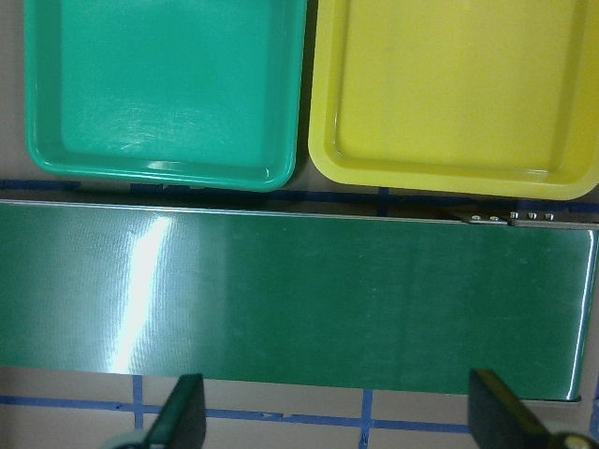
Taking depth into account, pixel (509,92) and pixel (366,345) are 264 mm apart.
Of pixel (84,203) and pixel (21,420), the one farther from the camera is pixel (21,420).
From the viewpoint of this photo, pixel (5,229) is 373 mm away.
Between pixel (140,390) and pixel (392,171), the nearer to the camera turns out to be pixel (392,171).
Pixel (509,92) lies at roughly 398 mm from the camera.
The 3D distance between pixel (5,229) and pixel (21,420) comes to 245 mm.
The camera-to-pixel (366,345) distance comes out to 376 mm.
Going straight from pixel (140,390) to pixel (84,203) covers 218 mm.
